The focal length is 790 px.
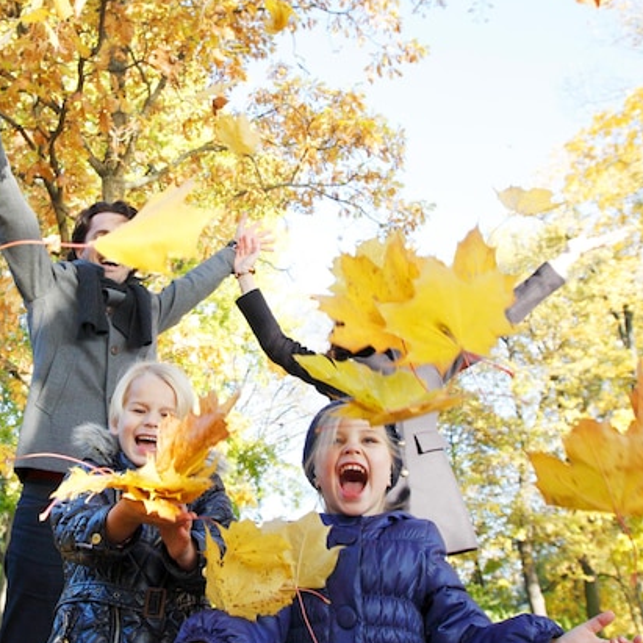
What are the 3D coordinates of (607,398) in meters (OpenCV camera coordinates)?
(5.94, 1.61, 16.57)

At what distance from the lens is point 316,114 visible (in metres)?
7.05

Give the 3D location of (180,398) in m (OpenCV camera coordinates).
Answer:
(-0.35, 0.19, 1.92)

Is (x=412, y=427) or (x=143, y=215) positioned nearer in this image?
(x=143, y=215)

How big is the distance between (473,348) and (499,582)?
2207 cm

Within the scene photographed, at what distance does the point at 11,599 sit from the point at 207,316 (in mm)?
8999

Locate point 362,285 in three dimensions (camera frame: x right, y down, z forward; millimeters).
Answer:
(63, -56, 1244)

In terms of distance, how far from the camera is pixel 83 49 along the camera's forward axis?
407cm

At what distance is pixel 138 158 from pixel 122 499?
6.73m

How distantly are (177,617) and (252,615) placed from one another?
0.52 meters

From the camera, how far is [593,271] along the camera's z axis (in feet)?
48.4

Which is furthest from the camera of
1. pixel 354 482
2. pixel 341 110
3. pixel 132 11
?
pixel 341 110

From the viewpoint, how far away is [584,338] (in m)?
16.4

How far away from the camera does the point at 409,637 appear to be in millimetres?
1585

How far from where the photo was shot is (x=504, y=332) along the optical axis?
112 centimetres

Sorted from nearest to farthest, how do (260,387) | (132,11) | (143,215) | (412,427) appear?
(143,215) < (412,427) < (132,11) < (260,387)

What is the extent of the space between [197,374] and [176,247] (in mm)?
5160

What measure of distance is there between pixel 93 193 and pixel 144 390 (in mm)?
5250

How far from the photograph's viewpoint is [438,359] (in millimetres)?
1121

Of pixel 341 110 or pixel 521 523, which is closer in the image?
pixel 341 110

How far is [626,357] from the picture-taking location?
14.4 metres

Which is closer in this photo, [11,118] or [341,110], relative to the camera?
[11,118]

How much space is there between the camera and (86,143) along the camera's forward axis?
581cm
